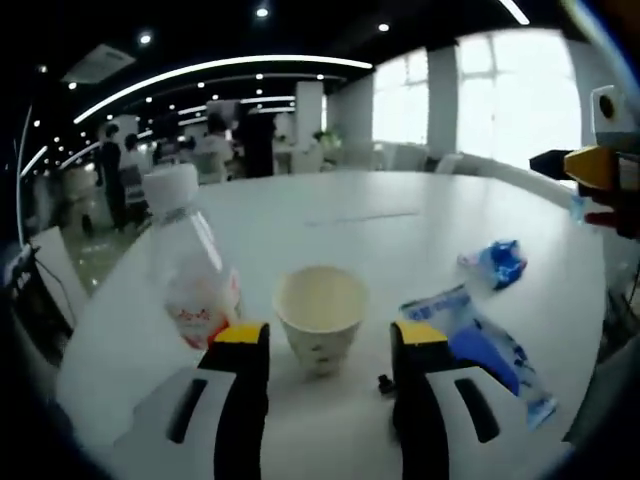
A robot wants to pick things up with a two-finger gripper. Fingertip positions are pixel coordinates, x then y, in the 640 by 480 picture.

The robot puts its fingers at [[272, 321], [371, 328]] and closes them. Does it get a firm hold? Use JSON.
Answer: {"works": true}

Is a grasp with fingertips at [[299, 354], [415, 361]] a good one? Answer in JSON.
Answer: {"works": false, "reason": "finger_hits_object"}

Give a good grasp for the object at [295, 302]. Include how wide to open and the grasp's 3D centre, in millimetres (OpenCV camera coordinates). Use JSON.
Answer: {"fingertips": [[268, 323], [374, 321]], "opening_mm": 90, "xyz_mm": [-6, 75, 166]}

